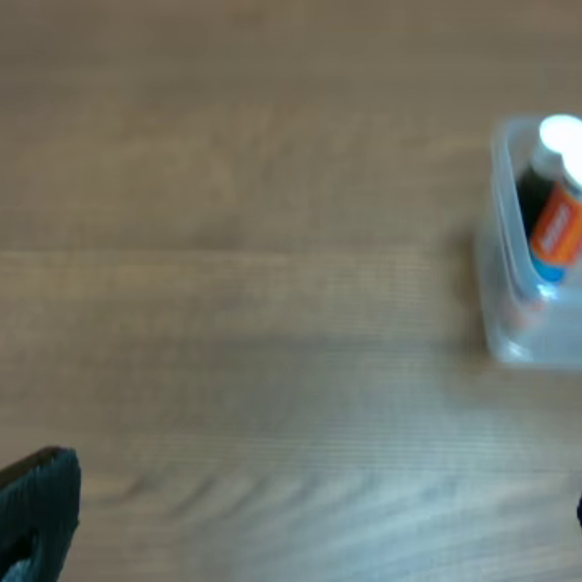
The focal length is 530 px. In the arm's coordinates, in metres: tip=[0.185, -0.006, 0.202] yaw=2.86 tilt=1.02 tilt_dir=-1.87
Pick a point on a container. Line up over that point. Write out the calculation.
Container: pixel (576, 324)
Going straight down, the gripper lands at: (316, 574)
Gap right in the image ≈ 0.138 m
Gap up in the image ≈ 0.115 m
Image right, in the arm's axes = (cos(yaw), sin(yaw)) = (cos(2.86), sin(2.86)) = (-0.961, 0.278)
Image up, in the arm's axes = (-sin(yaw), cos(yaw)) = (-0.278, -0.961)
Move = gap right * image right + gap up * image up = 0.138 * (-0.961, 0.278) + 0.115 * (-0.278, -0.961) = (-0.165, -0.072) m
New position = tip + move = (0.185, -0.006) + (-0.165, -0.072) = (0.020, -0.078) m
Length of the move = sqrt((-0.165)^2 + (-0.072)^2) = 0.180 m
Lined up to begin with (within 0.02 m)? 0.180 >= 0.02, so no
